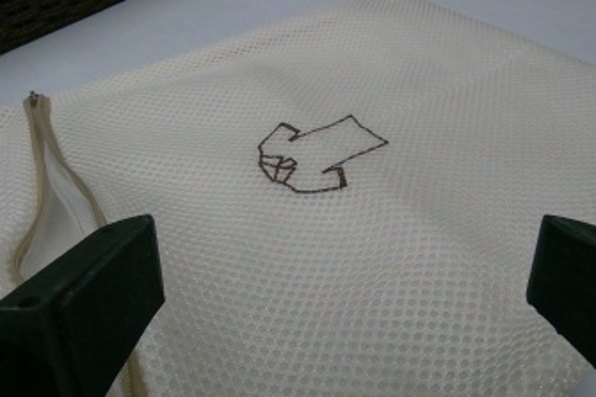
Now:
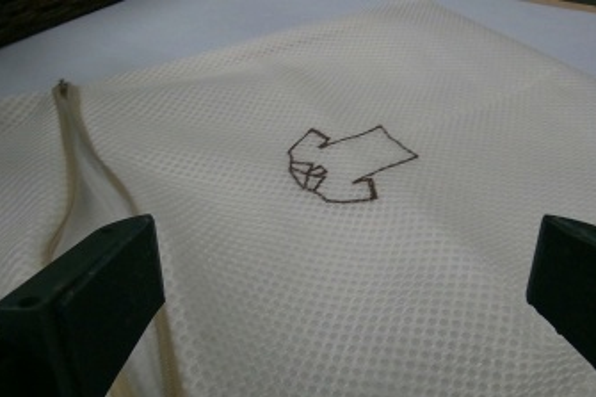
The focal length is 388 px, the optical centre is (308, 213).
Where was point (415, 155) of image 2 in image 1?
[385, 142]
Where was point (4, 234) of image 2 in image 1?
out of view
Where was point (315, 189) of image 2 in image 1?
[285, 181]
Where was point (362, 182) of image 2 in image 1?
[331, 171]
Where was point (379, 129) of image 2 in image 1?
[350, 118]
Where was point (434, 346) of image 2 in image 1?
[403, 326]
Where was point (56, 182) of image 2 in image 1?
[25, 191]
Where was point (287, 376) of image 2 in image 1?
[253, 366]
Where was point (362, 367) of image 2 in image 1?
[330, 352]
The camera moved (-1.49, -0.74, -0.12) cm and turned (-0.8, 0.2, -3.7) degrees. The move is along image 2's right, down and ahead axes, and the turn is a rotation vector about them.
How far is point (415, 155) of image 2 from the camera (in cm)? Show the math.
In image 1: (385, 142)
Lens distortion: small
With the camera's turn undone = (385, 142) rotated by (0.8, -0.2, 3.7) degrees = (388, 142)
Shift in x = 388 - 415 = -27 px
Pixels from centre = 388 - 308 = 80 px
Depth = (focal length * move right - pixels from centre * move ahead) / shift = (388 * (-1.49) - 80 * (-0.12)) / (-27) = (-578.12 - (-9.6)) / (-27) = -568.52 / (-27) = 21.1 cm
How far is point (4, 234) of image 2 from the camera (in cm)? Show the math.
In image 1: out of view, so can't triangulate
Depth ≈ 17.1 cm
